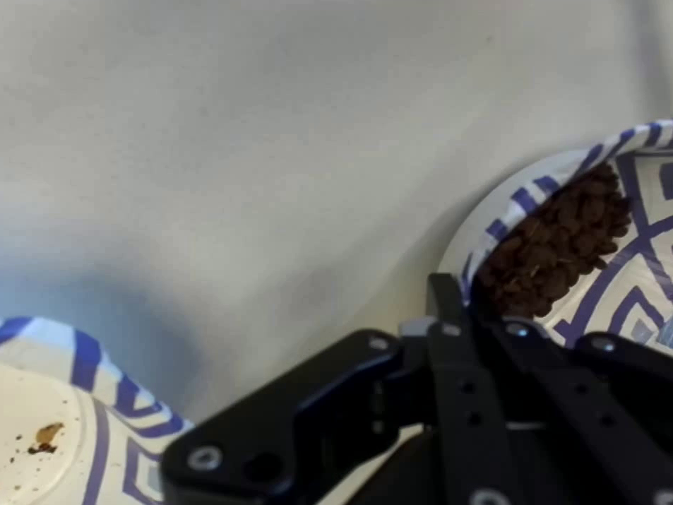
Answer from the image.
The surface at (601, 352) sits 114 millimeters from the camera.
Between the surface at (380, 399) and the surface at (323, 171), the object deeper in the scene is the surface at (323, 171).
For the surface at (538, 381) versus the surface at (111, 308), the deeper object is the surface at (111, 308).
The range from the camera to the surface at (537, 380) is 100 millimeters.
